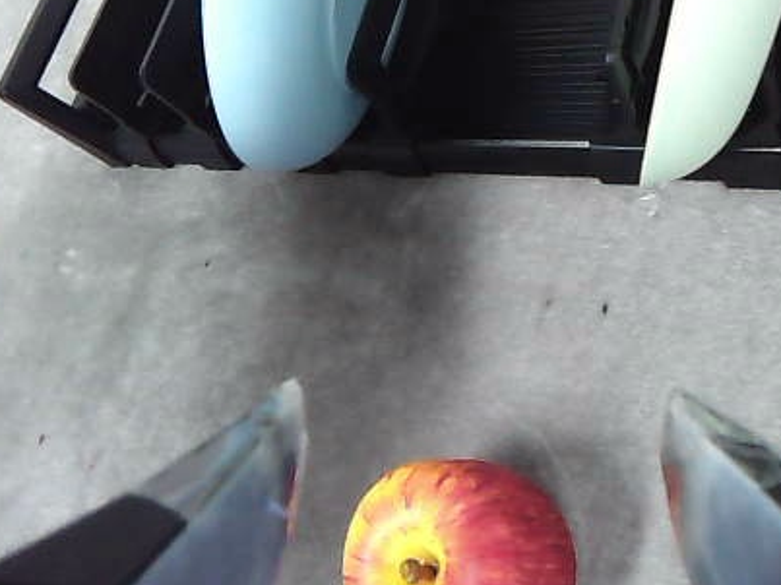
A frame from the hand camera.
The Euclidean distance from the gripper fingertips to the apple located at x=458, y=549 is 0.141 m.
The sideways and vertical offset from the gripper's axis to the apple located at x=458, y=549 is 0.007 m to the left and 0.105 m down.
